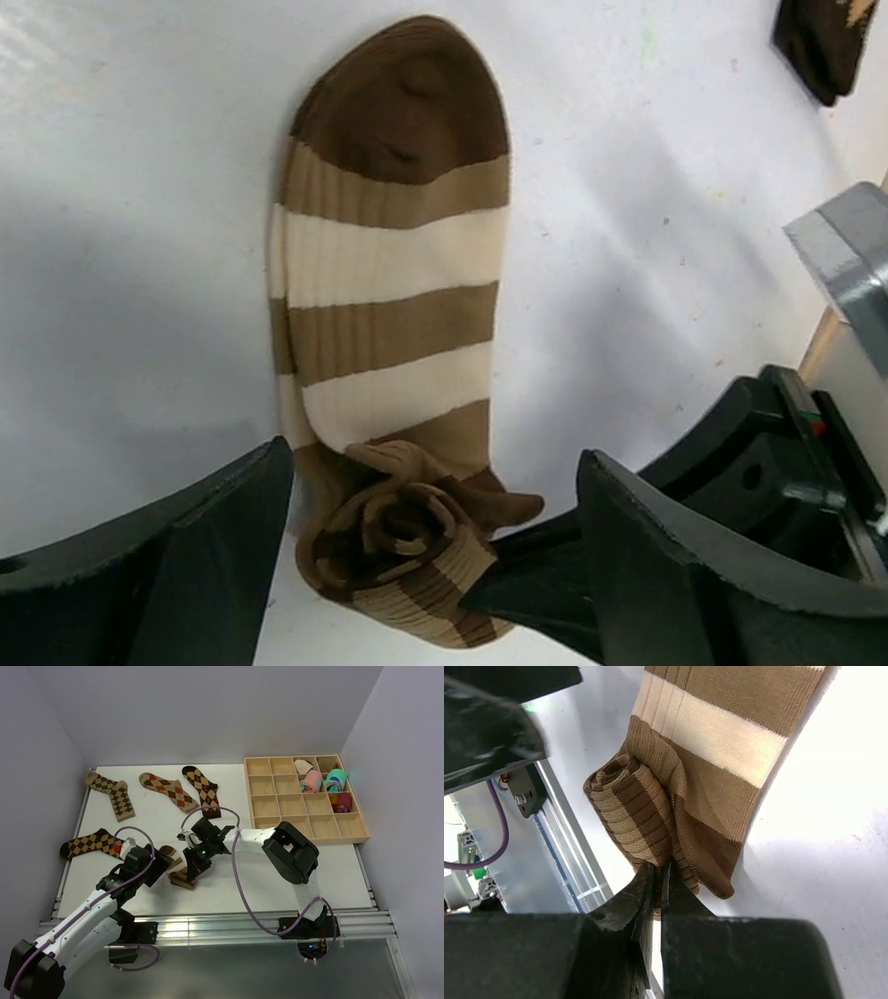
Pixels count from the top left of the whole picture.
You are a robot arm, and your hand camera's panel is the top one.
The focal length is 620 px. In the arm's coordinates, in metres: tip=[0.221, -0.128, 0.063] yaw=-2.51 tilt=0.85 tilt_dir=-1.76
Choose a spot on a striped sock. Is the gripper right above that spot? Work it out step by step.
Striped sock: at (389, 319)
Going straight down, the gripper lands at: (325, 397)
Offset right in the picture ≈ 0.024 m
Offset up in the picture ≈ 0.021 m
Picture right, in the arm's axes = (cos(yaw), sin(yaw)) = (cos(-2.51), sin(-2.51)) = (-0.807, -0.590)
Picture up, in the arm's axes = (-sin(yaw), cos(yaw)) = (0.590, -0.807)
Move = offset right × picture right + offset up × picture up = 0.024 × (-0.807, -0.590) + 0.021 × (0.590, -0.807) = (-0.007, -0.031) m
Target = tip + move = (0.221, -0.128) + (-0.007, -0.031) = (0.214, -0.159) m
Distance to move = √((-0.007)² + (-0.031)²) = 0.032 m
Lined up (within 0.02 m)? 0.032 ≥ 0.02, so no
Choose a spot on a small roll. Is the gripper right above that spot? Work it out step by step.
Small roll: at (398, 549)
Going straight down, the gripper lands at: (325, 397)
Offset right in the picture ≈ 0.009 m
Offset up in the picture ≈ -0.045 m
Picture right, in the arm's axes = (cos(yaw), sin(yaw)) = (cos(-2.51), sin(-2.51)) = (-0.807, -0.590)
Picture up, in the arm's axes = (-sin(yaw), cos(yaw)) = (0.590, -0.807)
Move = offset right × picture right + offset up × picture up = 0.009 × (-0.807, -0.590) + (-0.045) × (0.590, -0.807) = (-0.034, 0.031) m
Target = tip + move = (0.221, -0.128) + (-0.034, 0.031) = (0.187, -0.097) m
Distance to move = √((-0.034)² + 0.031²) = 0.046 m
Lined up (within 0.02 m)? 0.046 ≥ 0.02, so no
